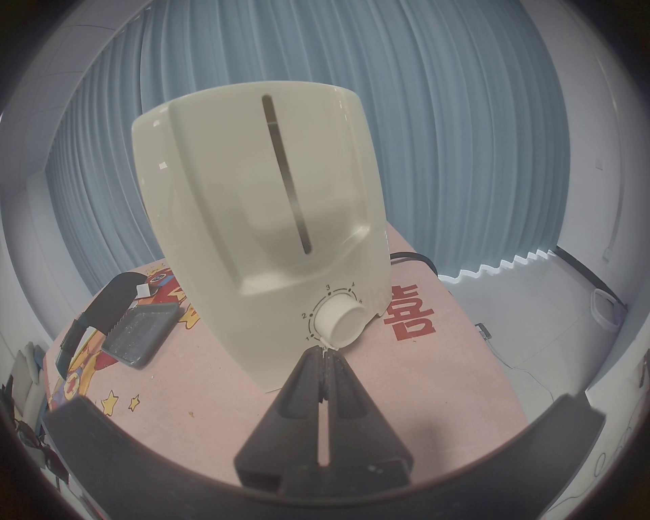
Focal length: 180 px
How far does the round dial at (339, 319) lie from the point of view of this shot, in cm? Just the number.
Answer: 8.7
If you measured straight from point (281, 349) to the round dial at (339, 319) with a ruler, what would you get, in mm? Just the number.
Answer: 36
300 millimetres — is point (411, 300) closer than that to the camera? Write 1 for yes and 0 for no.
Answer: 1
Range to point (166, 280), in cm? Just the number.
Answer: 31.5
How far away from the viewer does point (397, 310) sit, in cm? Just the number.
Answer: 14.1
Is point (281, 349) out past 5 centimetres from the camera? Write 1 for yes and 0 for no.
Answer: 1
